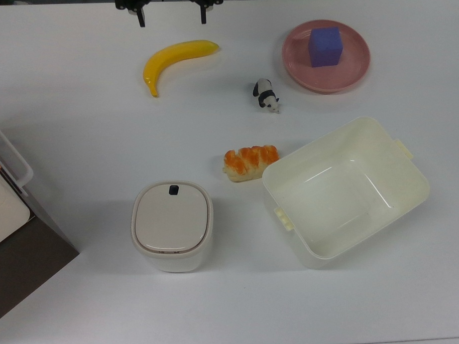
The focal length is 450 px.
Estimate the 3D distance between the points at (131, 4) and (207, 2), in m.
0.106
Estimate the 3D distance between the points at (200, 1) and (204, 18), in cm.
3.8
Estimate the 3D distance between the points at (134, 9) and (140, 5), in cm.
1.2
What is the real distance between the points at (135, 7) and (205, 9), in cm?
10.0
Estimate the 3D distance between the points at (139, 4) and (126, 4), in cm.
2.0
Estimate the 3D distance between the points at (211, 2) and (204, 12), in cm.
1.9
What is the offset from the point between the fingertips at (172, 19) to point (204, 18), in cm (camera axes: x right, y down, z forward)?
4.9, 0.2, -1.2
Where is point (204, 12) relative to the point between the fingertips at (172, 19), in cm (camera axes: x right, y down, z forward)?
5.1, -0.2, -2.4
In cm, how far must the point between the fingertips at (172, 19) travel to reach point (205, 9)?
5.7
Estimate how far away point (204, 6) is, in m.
0.645
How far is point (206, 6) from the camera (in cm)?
64.4
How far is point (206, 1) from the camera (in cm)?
63.6
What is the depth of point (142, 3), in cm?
61.8
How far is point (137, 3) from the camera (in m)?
0.625
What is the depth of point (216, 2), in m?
0.637
